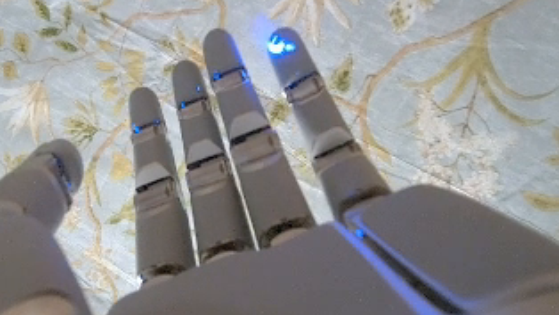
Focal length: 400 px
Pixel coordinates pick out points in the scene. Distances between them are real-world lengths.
How far is point column 114, row 59 away from point column 275, row 2? ~236 mm
How far away does point column 116, row 73 sit from the point where this was shot? ~547 mm
Does point column 121, row 143 sit beyond the 1000 mm mark from the camera? Write 1 for yes and 0 for no. 0
Find the depth of point column 18, row 114. ~561 mm
